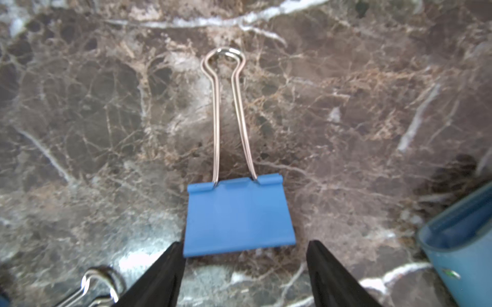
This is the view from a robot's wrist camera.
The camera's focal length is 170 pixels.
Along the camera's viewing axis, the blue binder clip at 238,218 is 8 cm out.
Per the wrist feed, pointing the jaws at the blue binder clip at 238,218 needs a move up.
